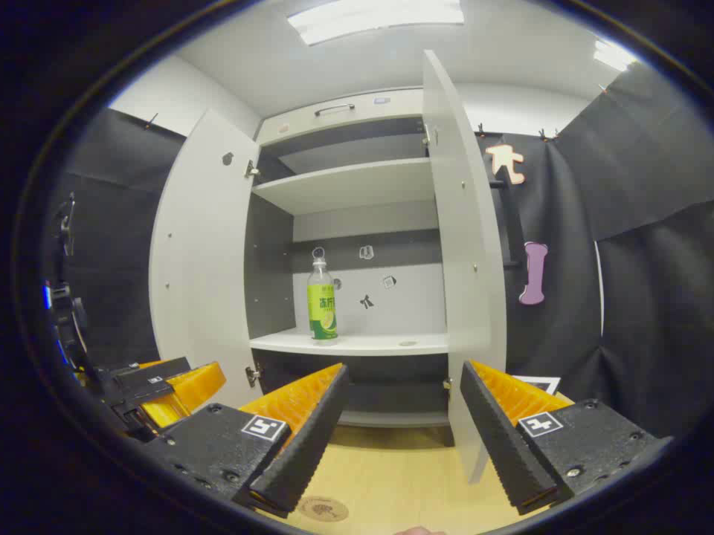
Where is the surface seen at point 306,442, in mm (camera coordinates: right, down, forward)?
(-24, 78, 69)

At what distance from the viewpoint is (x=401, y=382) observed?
693 mm

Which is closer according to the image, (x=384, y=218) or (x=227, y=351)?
(x=227, y=351)

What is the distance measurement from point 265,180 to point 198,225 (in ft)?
0.95

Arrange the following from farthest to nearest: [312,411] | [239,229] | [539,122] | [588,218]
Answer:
[539,122] → [588,218] → [239,229] → [312,411]

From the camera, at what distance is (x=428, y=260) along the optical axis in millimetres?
720

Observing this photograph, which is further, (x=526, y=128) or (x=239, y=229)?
(x=526, y=128)

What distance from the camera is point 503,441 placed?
0.06 m

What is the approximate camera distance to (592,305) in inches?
24.02

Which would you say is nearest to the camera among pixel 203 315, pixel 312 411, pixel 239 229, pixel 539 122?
pixel 312 411

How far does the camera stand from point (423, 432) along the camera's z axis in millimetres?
486

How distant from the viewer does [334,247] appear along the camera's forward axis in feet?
2.62

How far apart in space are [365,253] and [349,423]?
1.886 ft

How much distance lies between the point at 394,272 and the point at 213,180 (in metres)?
0.59

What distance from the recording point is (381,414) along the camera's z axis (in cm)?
48.4

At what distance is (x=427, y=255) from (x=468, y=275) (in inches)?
19.73

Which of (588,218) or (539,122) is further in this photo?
(539,122)

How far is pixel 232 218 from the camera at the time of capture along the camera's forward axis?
500 millimetres

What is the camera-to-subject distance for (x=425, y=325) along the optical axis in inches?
27.97

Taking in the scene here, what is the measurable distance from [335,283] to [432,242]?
0.35 metres

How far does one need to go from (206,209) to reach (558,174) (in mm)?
1310

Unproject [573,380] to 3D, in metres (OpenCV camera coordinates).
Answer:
(0.949, 0.597, 0.613)

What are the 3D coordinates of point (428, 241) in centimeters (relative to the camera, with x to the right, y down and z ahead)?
(22.3, -9.4, 72.2)
